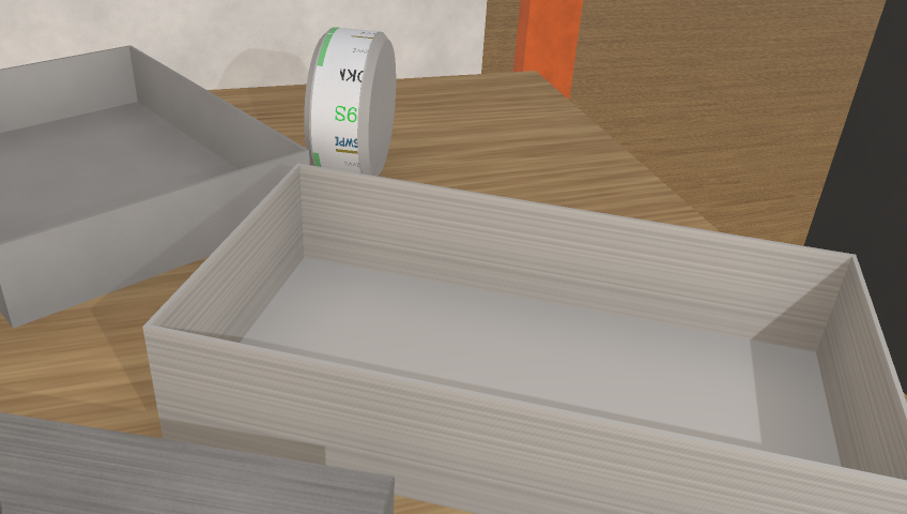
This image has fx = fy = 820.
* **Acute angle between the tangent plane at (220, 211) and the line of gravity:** 0°
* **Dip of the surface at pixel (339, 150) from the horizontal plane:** 78°
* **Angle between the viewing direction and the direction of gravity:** 58°
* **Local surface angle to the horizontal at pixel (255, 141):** 90°
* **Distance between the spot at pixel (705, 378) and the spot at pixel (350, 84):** 0.229 metres
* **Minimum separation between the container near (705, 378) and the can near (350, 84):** 0.056 metres
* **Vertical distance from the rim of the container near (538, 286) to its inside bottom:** 0.051 metres
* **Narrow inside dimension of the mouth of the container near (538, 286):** 0.128 metres
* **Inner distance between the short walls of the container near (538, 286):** 0.243 metres
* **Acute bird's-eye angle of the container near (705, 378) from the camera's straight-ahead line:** 79°
